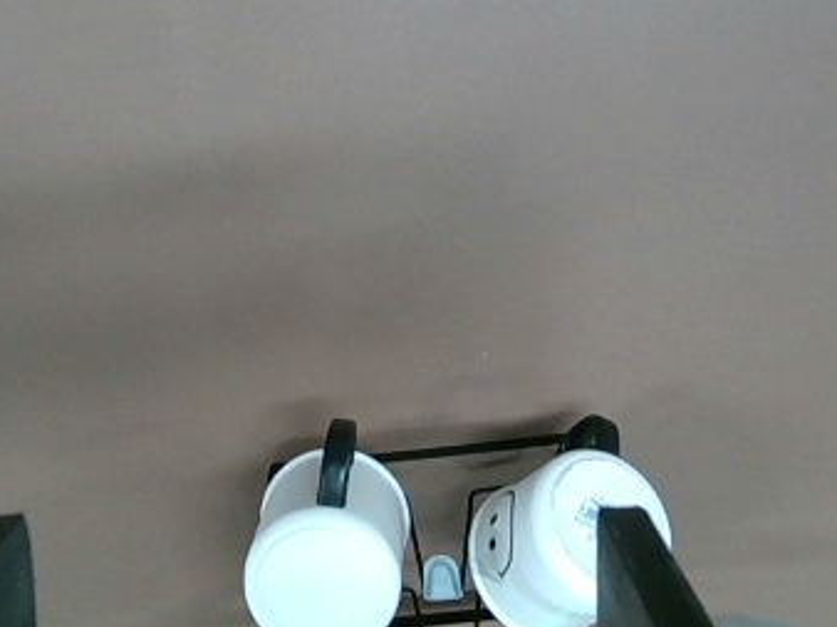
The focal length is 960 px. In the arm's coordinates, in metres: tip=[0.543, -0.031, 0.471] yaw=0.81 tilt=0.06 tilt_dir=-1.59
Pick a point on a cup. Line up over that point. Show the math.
Cup: at (320, 581)
Spot straight below the gripper: (387, 157)
Offset right in the image ≈ -0.037 m
Offset up in the image ≈ -0.222 m
Image right, in the arm's axes = (cos(yaw), sin(yaw)) = (cos(0.81), sin(0.81)) = (0.689, 0.724)
Image up, in the arm's axes = (-sin(yaw), cos(yaw)) = (-0.724, 0.689)
Move = offset right × image right + offset up × image up = -0.037 × (0.689, 0.724) + (-0.222) × (-0.724, 0.689) = (0.135, -0.180) m
New position = tip + move = (0.543, -0.031) + (0.135, -0.180) = (0.678, -0.211) m
Distance to move = √(0.135² + (-0.180)²) = 0.225 m
Lined up before moving (within 0.02 m)? 0.225 ≥ 0.02, so no
